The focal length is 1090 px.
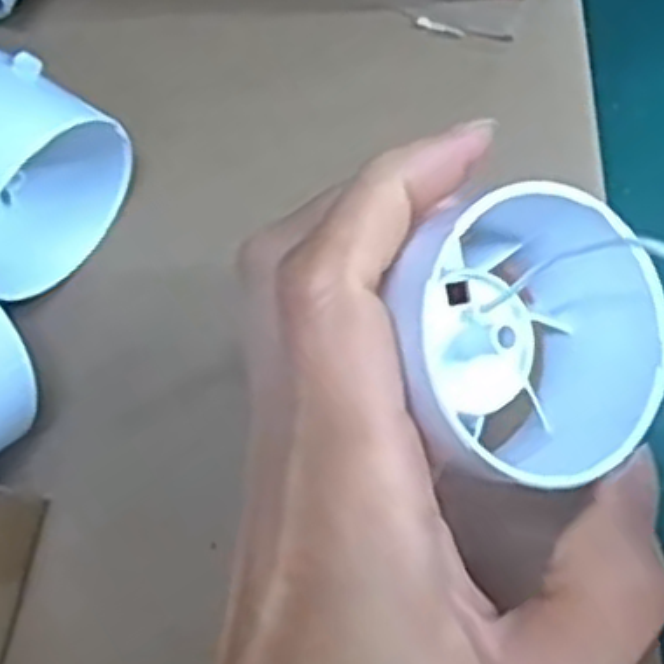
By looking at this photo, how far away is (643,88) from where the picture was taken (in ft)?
1.054

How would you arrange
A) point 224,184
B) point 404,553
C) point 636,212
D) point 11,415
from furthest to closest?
1. point 636,212
2. point 224,184
3. point 11,415
4. point 404,553

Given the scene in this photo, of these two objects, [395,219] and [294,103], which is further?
[294,103]

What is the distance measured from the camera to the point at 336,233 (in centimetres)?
17.0

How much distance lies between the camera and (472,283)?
8.01 inches

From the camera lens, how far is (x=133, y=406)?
0.274m

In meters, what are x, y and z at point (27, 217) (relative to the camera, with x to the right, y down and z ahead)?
(-0.075, -0.028, 0.271)

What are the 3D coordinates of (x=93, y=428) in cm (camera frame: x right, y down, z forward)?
(-5.8, 2.3, 27.2)

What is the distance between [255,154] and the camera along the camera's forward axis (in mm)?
284

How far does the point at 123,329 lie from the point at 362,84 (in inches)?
3.45

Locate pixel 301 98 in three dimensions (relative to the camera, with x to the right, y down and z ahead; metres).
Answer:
(-0.008, -0.061, 0.286)

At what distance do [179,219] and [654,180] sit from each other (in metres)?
0.139

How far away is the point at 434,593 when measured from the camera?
0.550 ft

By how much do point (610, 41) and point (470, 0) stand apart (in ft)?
0.217

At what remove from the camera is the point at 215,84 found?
29.0cm

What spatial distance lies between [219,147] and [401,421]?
13.7cm

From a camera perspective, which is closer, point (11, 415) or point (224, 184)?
point (11, 415)

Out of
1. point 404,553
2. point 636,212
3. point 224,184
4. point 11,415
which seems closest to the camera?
point 404,553

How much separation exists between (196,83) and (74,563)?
0.126m

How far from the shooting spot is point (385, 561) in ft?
0.546

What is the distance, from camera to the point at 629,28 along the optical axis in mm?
325

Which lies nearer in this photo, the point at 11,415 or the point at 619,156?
the point at 11,415

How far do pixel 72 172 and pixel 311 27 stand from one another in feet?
0.240
